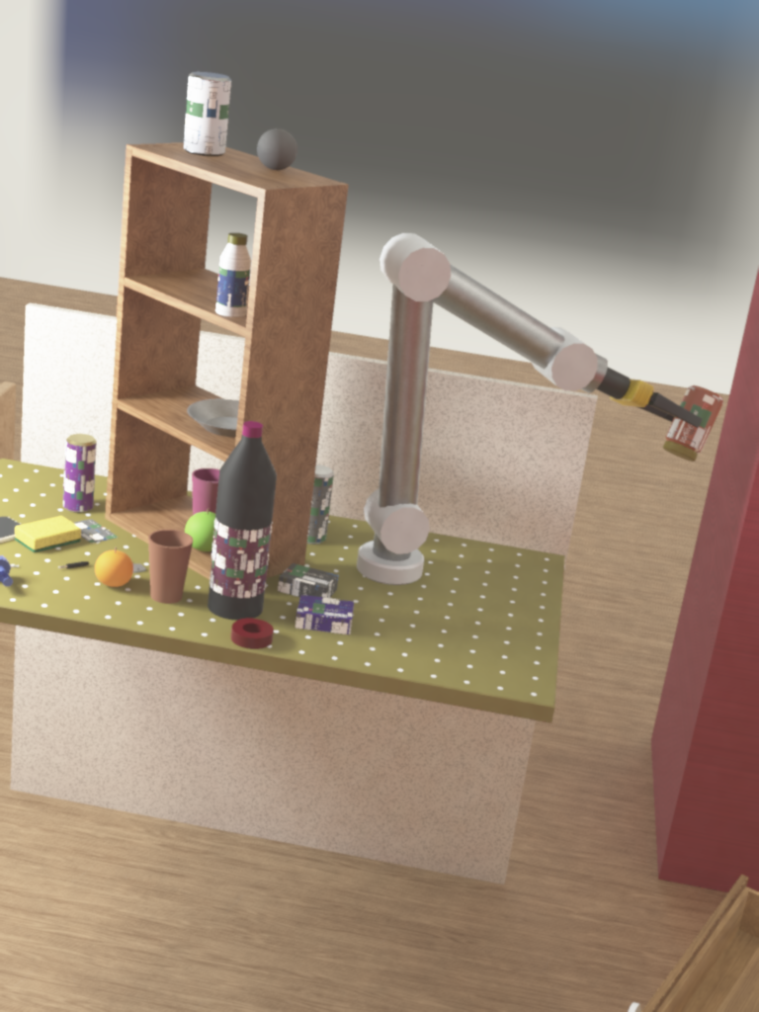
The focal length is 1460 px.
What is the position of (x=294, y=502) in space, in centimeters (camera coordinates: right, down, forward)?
(-14.2, -0.6, 242.9)

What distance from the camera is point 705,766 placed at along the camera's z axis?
3093mm

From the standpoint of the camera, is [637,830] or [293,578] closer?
[293,578]

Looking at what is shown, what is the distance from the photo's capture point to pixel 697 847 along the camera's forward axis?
316.7 cm

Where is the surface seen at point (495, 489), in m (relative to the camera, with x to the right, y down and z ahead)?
(0.222, -0.031, 2.804)

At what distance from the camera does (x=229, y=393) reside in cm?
281.0

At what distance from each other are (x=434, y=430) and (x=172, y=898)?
1085 mm

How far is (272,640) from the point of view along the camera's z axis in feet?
7.35

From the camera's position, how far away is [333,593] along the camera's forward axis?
95.32 inches

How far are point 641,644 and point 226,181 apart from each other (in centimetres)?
246.3

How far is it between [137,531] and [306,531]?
29.8 cm

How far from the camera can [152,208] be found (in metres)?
2.40

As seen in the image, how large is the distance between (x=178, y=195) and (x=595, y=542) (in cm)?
278.7

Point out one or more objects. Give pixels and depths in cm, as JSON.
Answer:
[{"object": "jar", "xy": [688, 434], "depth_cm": 256.7}, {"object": "bottle", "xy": [242, 529], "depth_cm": 223.4}]

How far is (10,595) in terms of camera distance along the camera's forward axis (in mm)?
2277

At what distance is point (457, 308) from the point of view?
92.82 inches

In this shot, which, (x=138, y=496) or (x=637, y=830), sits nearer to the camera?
(x=138, y=496)

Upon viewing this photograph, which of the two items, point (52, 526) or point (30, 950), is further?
point (30, 950)
